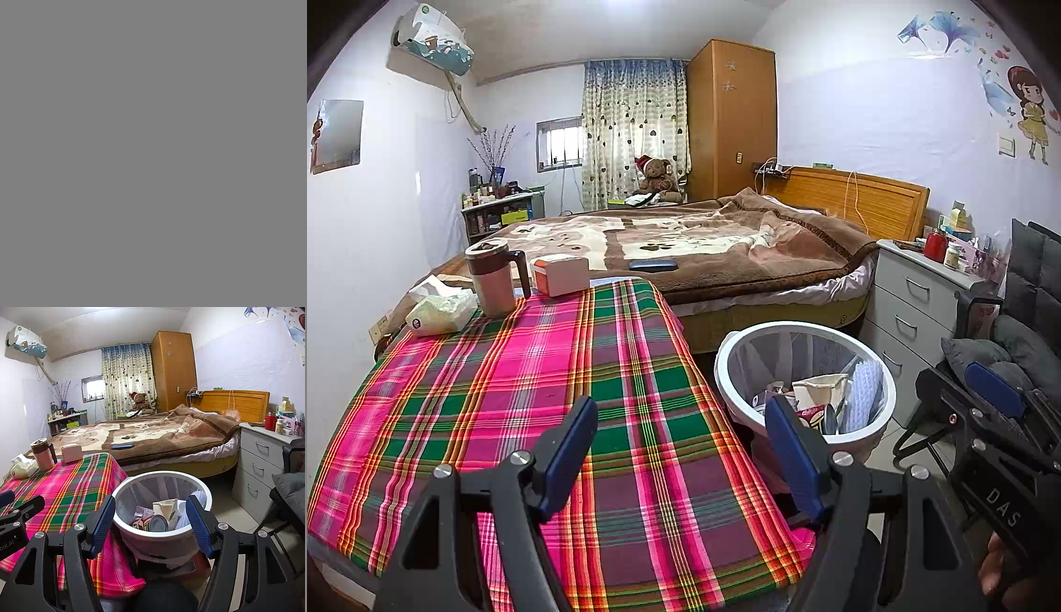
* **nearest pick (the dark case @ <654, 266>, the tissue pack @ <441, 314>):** the tissue pack
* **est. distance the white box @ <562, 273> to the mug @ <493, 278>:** 13 centimetres
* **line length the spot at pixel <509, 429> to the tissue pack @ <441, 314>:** 30 centimetres
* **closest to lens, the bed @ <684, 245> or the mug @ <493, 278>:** the mug
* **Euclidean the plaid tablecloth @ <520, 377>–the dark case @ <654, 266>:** 59 centimetres
